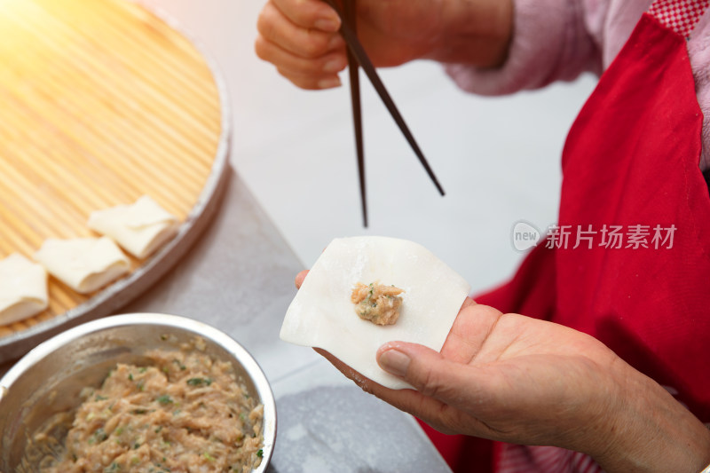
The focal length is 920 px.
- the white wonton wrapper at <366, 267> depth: 50.5 cm
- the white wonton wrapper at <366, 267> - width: 8.3 cm
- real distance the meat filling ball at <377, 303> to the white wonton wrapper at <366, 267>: 2.9 cm
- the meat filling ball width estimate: 2.6 cm
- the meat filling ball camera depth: 48.3 cm
